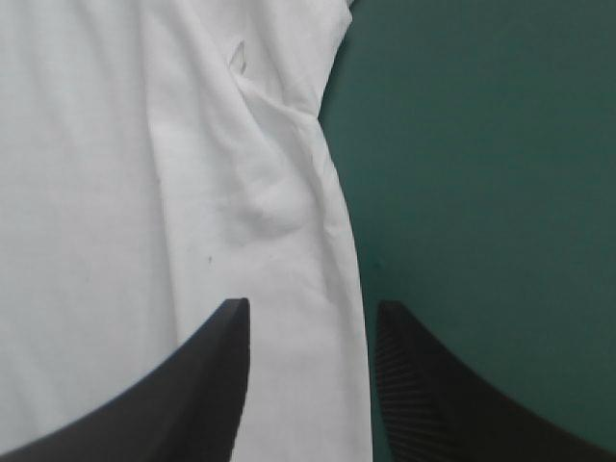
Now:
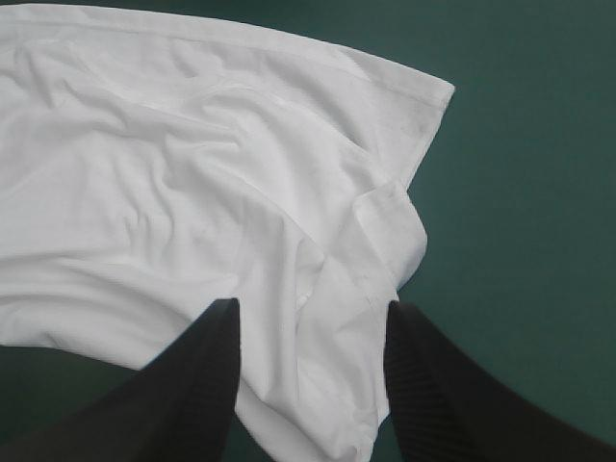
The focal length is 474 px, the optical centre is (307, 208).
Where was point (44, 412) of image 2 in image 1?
out of view
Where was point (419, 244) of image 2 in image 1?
hidden
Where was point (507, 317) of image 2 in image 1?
out of view
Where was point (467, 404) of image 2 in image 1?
on the gripper
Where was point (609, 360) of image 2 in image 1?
out of view
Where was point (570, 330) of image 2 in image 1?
out of view
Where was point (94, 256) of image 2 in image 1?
out of view
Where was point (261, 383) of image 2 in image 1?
out of view
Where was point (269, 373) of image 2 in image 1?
out of view
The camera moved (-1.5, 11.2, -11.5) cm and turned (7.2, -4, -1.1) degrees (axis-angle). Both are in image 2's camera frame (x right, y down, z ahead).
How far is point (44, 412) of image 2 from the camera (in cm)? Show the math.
In image 1: out of view, so can't triangulate
Estimated depth ≈ 37.4 cm
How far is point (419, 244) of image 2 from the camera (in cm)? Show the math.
In image 1: hidden, so can't triangulate
Estimated depth ≈ 34.3 cm
